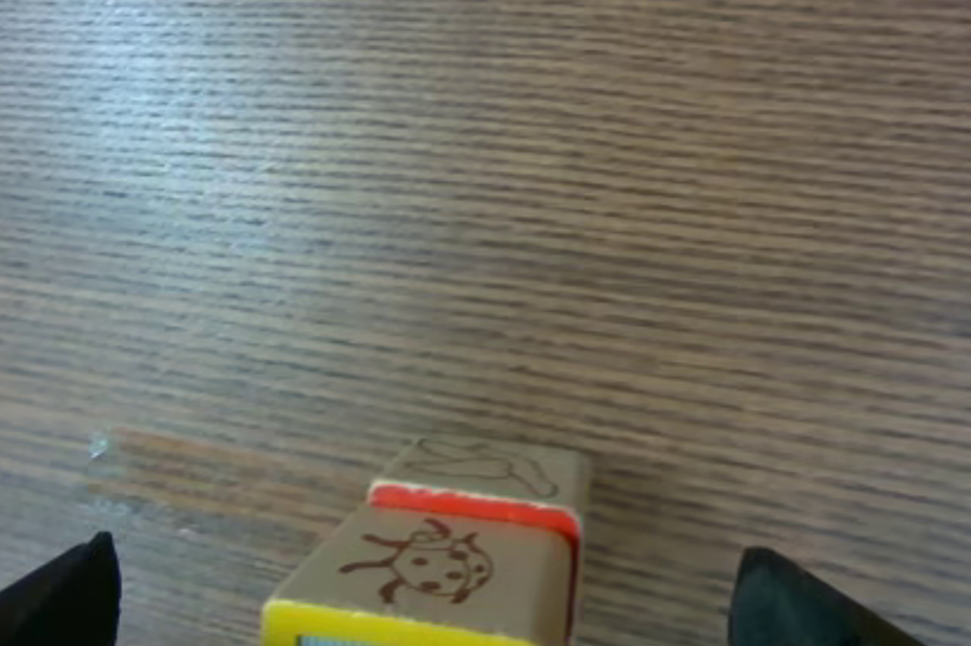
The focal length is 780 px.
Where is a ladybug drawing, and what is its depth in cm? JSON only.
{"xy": [440, 566], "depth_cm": 8.8}
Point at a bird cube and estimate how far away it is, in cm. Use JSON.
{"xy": [418, 613], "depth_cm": 7.7}
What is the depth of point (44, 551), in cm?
16.0
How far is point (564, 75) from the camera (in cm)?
12.8
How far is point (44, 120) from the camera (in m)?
0.15
